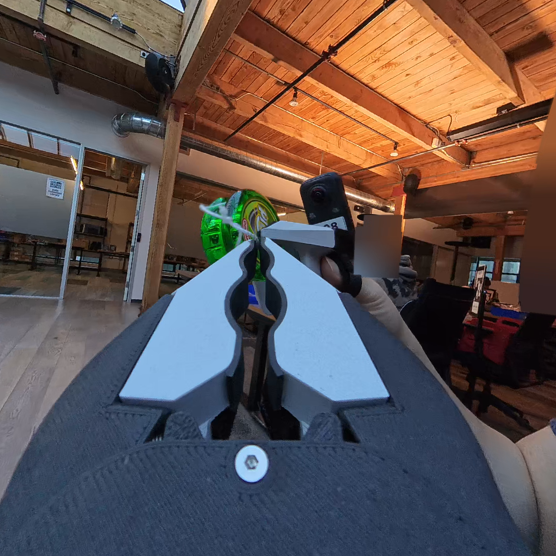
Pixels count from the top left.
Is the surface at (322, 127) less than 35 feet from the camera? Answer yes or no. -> Yes
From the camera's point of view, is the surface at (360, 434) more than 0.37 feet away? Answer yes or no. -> No
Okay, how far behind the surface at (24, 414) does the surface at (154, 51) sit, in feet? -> It's 6.2 feet deeper.
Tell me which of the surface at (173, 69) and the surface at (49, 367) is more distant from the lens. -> The surface at (173, 69) is farther.
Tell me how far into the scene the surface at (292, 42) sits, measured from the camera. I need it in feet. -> About 9.8 feet from the camera.
